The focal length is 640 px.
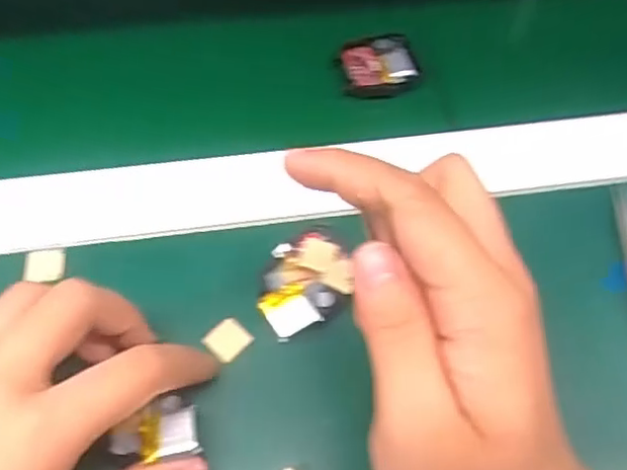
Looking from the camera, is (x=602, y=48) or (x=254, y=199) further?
(x=602, y=48)

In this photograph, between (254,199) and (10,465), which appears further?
(254,199)

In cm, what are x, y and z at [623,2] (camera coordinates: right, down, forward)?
(32.6, -24.4, 67.7)

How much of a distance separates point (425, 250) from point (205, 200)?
0.156m

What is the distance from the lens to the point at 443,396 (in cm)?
18.3

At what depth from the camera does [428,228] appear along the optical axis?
187 millimetres

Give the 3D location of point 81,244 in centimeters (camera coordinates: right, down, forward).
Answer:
(-11.0, 0.5, 30.6)

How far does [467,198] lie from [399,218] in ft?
0.127

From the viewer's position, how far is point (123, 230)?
0.311 metres

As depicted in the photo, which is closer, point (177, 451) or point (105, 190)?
point (177, 451)

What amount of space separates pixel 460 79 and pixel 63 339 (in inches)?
25.86

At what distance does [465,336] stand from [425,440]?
0.103 feet

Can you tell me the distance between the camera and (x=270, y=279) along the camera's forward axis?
0.294 m

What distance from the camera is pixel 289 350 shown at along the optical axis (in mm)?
290

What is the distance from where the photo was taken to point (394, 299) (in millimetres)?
191

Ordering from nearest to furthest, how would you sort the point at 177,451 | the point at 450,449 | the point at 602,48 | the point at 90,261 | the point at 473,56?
the point at 450,449
the point at 177,451
the point at 90,261
the point at 602,48
the point at 473,56

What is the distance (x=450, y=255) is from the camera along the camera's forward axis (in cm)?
18.6

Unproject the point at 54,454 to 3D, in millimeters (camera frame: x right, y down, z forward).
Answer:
(-83, 70, 205)

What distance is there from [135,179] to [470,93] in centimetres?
56.7

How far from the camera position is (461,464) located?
180 mm

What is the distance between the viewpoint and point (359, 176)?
7.49 inches

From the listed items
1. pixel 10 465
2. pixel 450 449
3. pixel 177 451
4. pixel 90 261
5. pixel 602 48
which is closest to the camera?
pixel 450 449

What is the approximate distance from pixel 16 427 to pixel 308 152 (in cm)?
12.8
